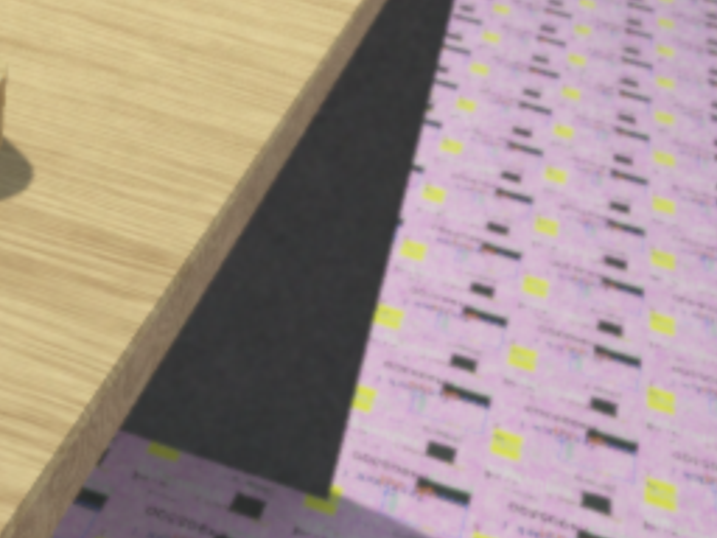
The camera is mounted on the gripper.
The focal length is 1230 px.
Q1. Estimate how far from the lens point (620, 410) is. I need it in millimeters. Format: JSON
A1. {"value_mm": 1707}

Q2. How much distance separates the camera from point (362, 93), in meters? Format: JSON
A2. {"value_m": 1.176}

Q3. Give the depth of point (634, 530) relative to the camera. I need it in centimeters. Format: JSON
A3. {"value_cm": 151.9}

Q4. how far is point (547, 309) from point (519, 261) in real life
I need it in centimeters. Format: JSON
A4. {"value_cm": 12.3}

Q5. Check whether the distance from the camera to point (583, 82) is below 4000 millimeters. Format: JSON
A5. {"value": true}

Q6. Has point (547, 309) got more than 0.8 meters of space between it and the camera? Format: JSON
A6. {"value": true}

